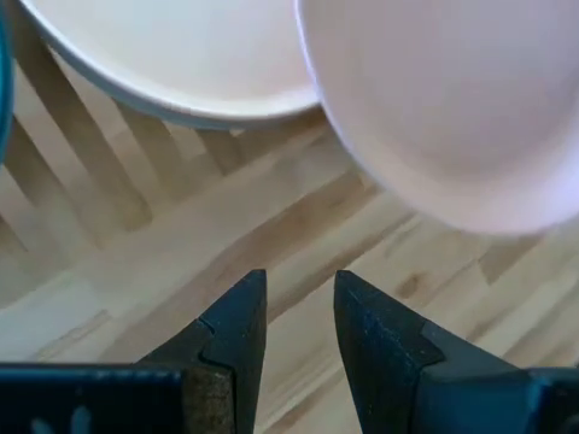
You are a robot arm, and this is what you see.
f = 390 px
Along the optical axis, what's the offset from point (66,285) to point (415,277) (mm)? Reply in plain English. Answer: Approximately 135mm.
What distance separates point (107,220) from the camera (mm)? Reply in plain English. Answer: Around 177mm.
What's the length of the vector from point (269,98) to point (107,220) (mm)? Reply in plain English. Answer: roughly 93mm
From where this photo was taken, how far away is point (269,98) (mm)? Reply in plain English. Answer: 174mm from the camera.
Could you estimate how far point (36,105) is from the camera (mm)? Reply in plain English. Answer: It's about 166mm away.
